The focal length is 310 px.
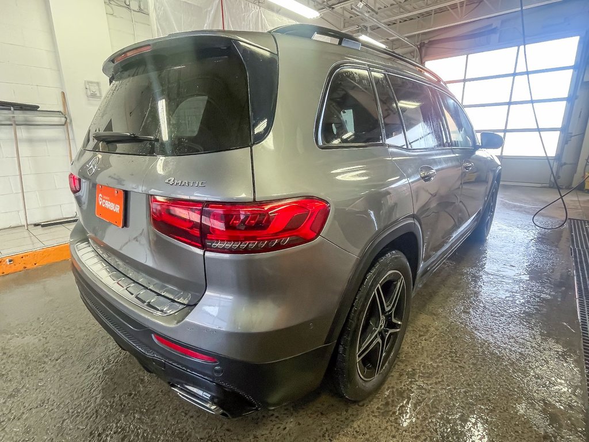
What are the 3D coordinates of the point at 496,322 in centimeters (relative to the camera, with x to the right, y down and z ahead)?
(144, 72, 223)

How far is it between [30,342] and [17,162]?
9.84 feet

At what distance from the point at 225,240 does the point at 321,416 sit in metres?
1.08

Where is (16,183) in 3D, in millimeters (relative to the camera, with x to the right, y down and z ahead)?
(-3627, -485, 4105)

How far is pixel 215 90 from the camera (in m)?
1.08

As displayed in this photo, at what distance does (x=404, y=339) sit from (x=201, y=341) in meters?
1.49

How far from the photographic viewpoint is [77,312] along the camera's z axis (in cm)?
236

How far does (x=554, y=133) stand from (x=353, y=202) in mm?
9996

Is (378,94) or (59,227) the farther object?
(59,227)

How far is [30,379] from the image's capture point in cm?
173

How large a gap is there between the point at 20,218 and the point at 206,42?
461 cm

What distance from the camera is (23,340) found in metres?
2.05

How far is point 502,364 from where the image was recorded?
1825 mm

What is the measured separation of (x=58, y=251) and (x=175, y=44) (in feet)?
10.6

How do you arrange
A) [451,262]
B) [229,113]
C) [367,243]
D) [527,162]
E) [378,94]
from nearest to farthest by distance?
[229,113] → [367,243] → [378,94] → [451,262] → [527,162]

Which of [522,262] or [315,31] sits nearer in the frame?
[315,31]

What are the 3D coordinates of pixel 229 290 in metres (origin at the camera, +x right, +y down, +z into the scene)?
(-0.20, 0.21, 0.96)

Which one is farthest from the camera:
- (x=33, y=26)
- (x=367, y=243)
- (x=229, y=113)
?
(x=33, y=26)

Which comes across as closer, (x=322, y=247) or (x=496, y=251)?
(x=322, y=247)

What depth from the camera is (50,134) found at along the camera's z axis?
425 cm

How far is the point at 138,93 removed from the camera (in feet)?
4.35

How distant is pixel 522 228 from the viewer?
14.6 feet

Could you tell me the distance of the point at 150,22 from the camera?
14.5 feet
